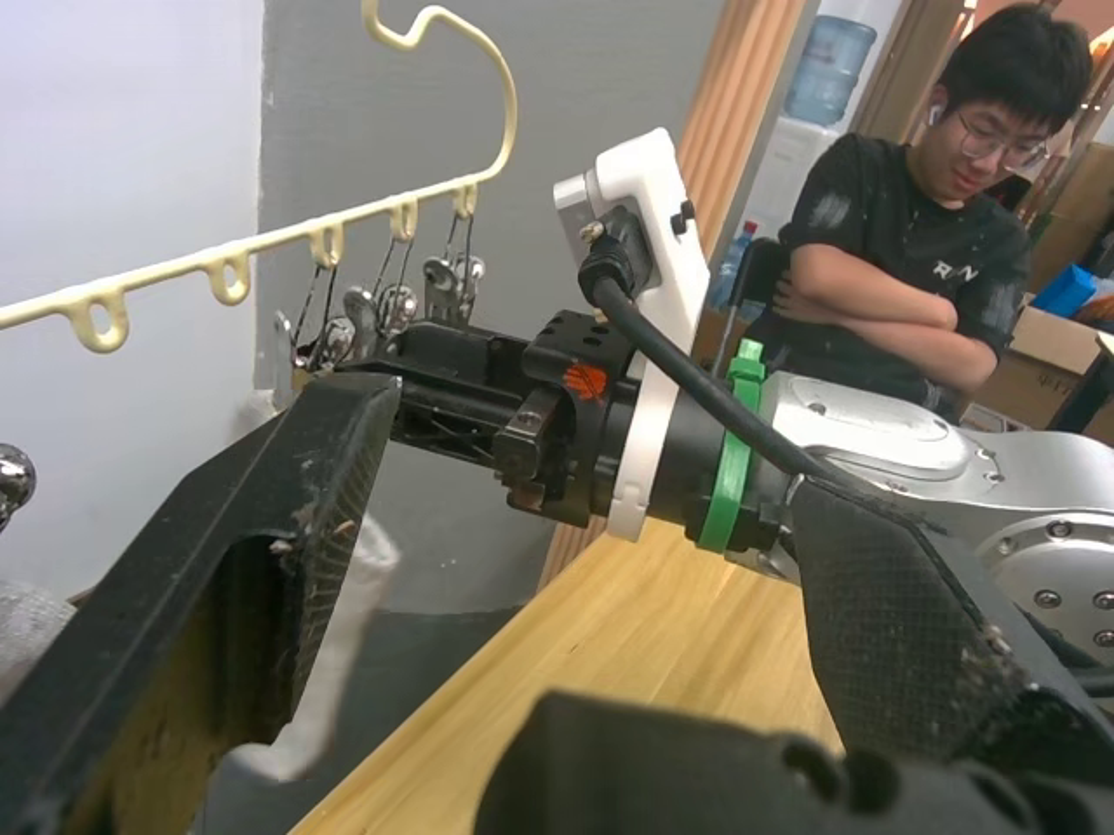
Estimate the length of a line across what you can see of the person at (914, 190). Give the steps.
Physical span ≈ 33.2 cm
Edge pixels: (816, 160), (1021, 223)
Span in pixels = √((1021 − 816)² + (223 − 160)²) = 214 px
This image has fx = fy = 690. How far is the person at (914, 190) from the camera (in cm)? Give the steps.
Depth = focal length × physical span ÷ span in pixels = 690 × 33.2 ÷ 214 = 107.0 cm
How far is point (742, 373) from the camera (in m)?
0.221
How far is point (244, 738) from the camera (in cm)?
6.8
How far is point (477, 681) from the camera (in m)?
0.408
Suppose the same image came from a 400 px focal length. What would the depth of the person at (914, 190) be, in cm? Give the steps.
Depth = focal length × physical span ÷ span in pixels = 400 × 33.2 ÷ 214 = 62.1 cm
